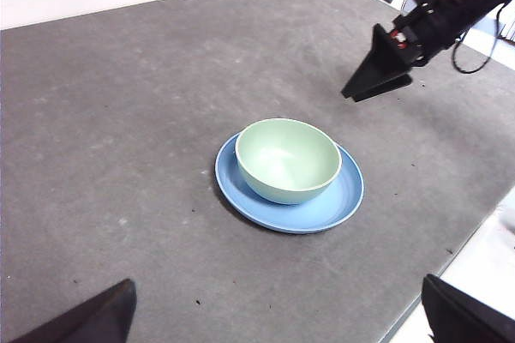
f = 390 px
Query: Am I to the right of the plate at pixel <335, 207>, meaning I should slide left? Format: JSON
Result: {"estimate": false}
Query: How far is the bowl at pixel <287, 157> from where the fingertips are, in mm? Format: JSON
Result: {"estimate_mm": 446}
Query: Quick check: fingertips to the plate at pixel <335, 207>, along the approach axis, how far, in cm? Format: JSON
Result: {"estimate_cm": 36.8}
